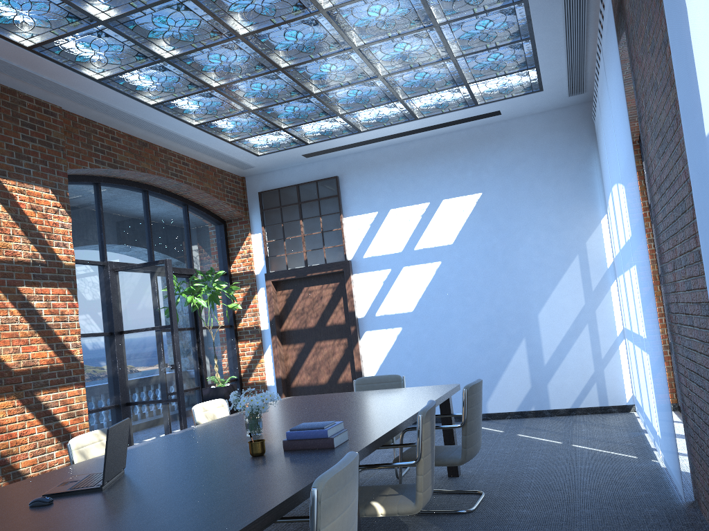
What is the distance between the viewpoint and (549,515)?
421 centimetres

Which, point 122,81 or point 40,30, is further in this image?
point 122,81

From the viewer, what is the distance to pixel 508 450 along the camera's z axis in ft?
20.8

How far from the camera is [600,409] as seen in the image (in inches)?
307

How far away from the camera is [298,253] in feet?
30.4

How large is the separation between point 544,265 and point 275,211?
4.05 meters

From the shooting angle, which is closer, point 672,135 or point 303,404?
point 672,135

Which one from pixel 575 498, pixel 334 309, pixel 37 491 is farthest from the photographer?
pixel 334 309

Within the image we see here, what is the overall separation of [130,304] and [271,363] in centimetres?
280

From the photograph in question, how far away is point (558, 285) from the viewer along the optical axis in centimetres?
801

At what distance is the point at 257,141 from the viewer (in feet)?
26.4

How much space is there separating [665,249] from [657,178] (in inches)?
17.9

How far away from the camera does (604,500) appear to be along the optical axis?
4.38 metres

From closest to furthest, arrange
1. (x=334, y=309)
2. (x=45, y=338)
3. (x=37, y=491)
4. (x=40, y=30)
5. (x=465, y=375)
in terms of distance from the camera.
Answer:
1. (x=37, y=491)
2. (x=40, y=30)
3. (x=45, y=338)
4. (x=465, y=375)
5. (x=334, y=309)

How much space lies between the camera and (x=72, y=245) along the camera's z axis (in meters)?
6.13

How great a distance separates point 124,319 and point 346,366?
3292 millimetres

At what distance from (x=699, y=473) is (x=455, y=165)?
5.58 metres

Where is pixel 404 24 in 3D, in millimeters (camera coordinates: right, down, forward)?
(439, -2324, 5365)

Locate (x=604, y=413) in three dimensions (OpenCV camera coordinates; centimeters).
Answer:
(317, 157, 778)

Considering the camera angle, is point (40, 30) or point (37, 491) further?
point (40, 30)

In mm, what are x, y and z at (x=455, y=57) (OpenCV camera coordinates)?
(1009, -2329, 6144)

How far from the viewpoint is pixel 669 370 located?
7457 millimetres

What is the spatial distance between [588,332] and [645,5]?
202 inches
